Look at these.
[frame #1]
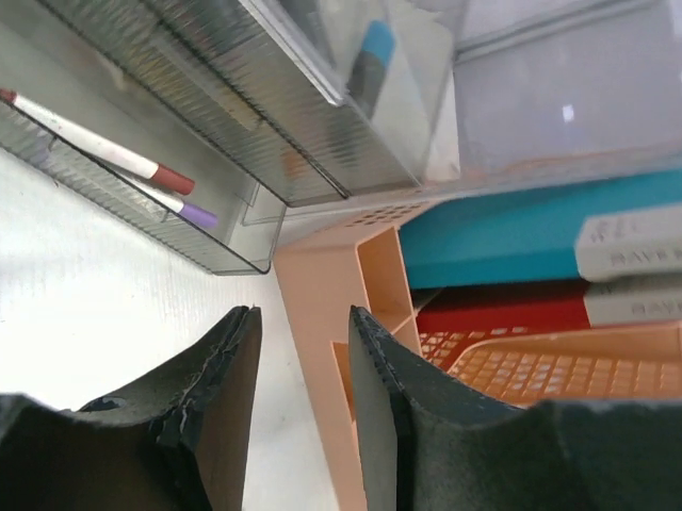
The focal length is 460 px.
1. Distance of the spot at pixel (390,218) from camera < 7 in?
no
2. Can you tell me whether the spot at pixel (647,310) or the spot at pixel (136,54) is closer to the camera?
spot at pixel (136,54)
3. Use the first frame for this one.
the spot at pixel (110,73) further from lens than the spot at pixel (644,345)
no
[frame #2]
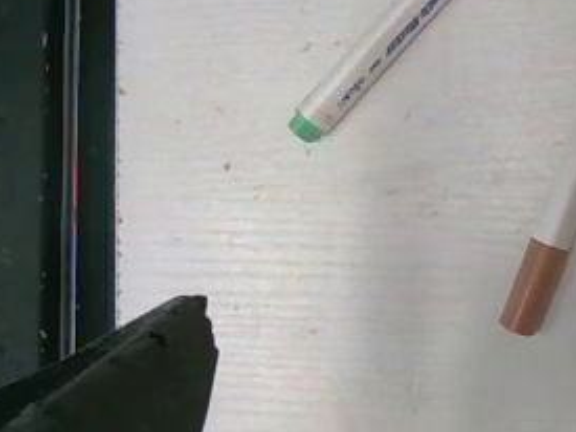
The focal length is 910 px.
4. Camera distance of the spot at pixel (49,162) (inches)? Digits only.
13.6
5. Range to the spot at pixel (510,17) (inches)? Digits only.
11.4
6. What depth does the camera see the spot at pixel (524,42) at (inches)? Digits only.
11.4
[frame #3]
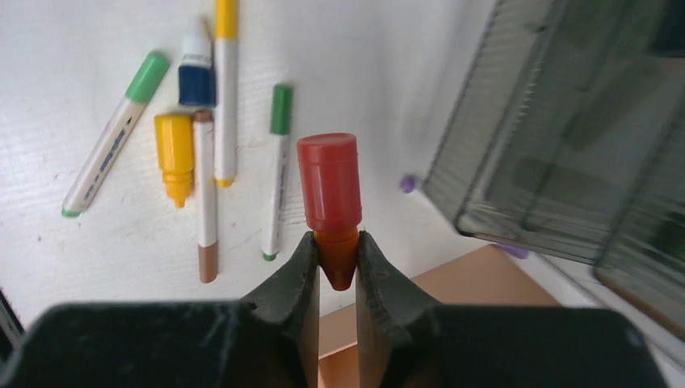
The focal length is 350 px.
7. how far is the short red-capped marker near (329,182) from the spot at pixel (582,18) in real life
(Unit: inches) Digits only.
7.7
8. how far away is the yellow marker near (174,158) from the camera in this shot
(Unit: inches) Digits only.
8.5
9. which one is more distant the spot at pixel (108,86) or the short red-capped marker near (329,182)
spot at pixel (108,86)
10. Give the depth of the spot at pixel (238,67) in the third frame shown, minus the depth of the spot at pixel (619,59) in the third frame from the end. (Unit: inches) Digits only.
-17.4
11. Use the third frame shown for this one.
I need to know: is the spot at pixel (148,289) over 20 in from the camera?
no
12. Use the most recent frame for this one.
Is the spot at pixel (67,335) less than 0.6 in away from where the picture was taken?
no
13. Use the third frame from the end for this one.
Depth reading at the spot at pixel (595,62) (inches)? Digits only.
26.6
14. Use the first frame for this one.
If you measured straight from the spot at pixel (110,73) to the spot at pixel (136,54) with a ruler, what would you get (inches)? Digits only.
1.4
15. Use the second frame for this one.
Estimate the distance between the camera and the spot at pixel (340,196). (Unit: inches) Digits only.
12.2
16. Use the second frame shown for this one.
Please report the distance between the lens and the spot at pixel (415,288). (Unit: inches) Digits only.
11.9
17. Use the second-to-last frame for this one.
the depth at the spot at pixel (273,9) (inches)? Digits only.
12.5
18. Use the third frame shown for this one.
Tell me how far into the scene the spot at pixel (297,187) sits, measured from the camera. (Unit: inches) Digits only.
9.8
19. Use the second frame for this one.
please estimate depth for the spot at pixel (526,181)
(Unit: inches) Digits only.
11.4
